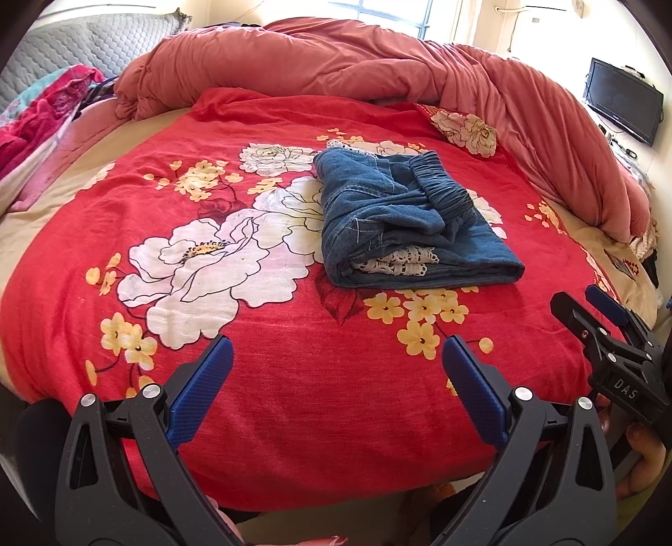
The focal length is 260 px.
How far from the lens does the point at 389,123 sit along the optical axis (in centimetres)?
50.0

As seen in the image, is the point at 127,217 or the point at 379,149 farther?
the point at 379,149

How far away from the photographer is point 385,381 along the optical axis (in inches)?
5.40

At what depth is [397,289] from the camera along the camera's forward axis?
0.616 feet

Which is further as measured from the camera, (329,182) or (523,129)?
(523,129)

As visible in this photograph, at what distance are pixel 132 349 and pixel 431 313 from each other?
0.20m

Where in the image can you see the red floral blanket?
(235, 345)

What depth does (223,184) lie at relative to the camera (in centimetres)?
27.4

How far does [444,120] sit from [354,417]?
601 millimetres

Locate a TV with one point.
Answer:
(622,105)

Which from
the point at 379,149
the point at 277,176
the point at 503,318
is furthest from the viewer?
the point at 379,149

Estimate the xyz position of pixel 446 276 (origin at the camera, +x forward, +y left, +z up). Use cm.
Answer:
(19.5, -8.9, -0.7)

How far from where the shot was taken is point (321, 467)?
0.10 m

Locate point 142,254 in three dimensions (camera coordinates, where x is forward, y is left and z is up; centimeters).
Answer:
(16.9, 15.8, 1.1)

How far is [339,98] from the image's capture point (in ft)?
1.63

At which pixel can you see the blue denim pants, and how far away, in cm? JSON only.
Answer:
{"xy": [403, 223], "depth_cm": 16.3}

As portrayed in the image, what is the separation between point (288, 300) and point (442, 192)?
0.479 feet

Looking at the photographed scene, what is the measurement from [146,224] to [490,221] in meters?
0.40

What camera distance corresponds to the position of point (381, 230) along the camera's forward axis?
0.16 metres

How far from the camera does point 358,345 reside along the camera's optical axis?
0.483 ft
